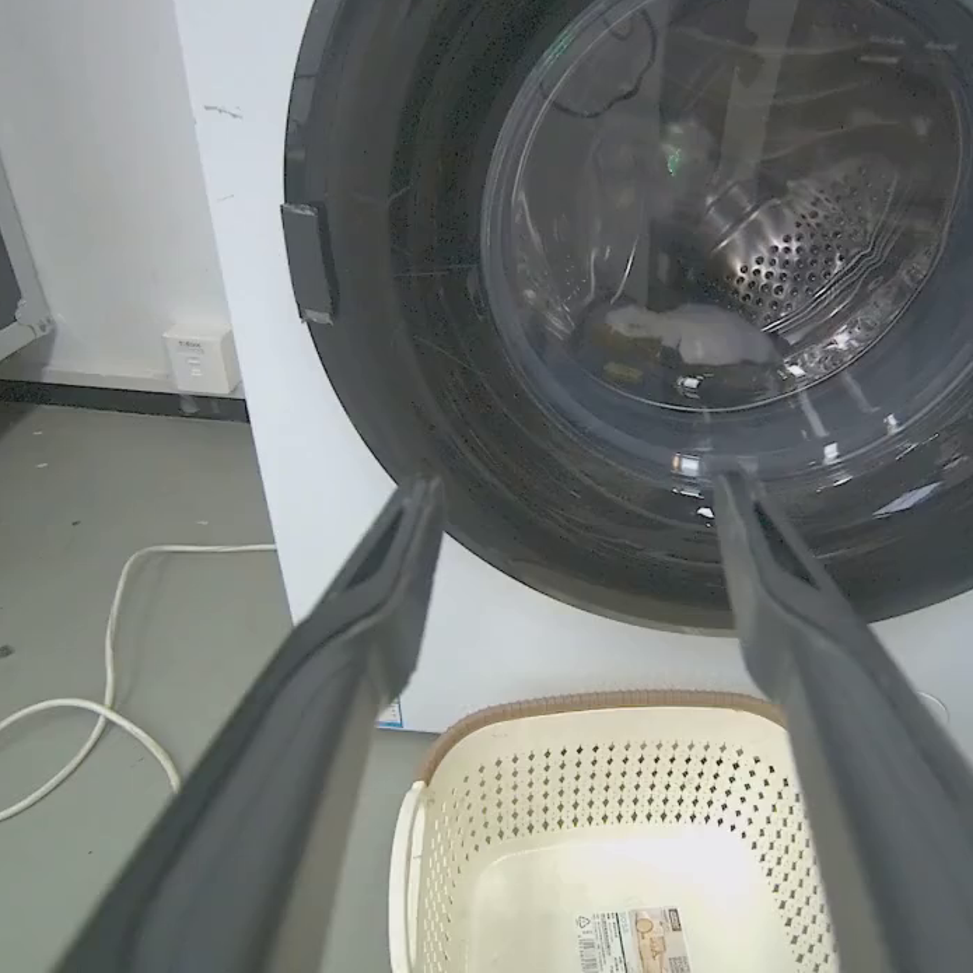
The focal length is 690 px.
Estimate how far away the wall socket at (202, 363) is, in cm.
105.3
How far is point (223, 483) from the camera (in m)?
0.98
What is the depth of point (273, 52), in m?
0.33
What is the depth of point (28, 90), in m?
0.86
